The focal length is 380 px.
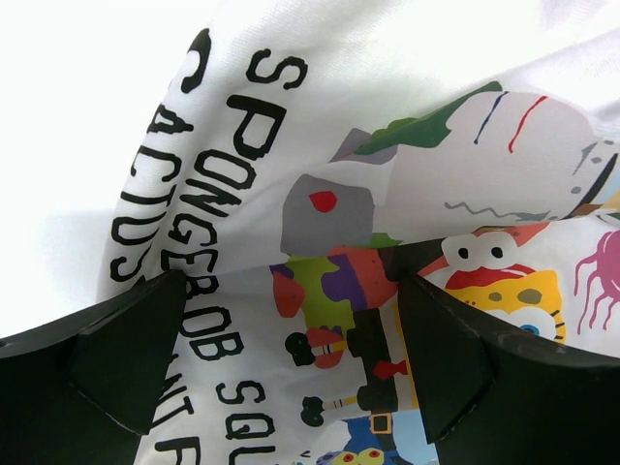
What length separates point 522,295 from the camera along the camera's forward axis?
5.30 inches

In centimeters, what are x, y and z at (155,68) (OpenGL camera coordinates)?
(-4.7, 5.4, -12.2)

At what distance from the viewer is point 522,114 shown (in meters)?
0.114

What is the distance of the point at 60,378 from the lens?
76mm

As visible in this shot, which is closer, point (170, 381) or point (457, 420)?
point (457, 420)

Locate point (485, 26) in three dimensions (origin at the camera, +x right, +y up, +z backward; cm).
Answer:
(5.2, 6.0, -10.7)

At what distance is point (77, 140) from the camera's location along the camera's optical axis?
0.130 m

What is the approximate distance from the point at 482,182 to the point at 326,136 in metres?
0.049

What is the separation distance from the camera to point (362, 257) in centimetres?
12.9

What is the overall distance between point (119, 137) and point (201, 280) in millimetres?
57

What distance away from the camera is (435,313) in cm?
10.5

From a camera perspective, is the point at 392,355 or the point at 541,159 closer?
the point at 541,159

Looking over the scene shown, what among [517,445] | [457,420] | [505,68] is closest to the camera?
[517,445]

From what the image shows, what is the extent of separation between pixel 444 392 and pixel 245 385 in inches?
2.84

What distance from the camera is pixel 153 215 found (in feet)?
0.342

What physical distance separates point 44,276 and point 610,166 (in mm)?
203

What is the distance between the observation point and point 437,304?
10.6 cm

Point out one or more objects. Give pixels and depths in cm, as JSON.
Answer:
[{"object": "cartoon tee", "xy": [320, 203], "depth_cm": 11.9}]
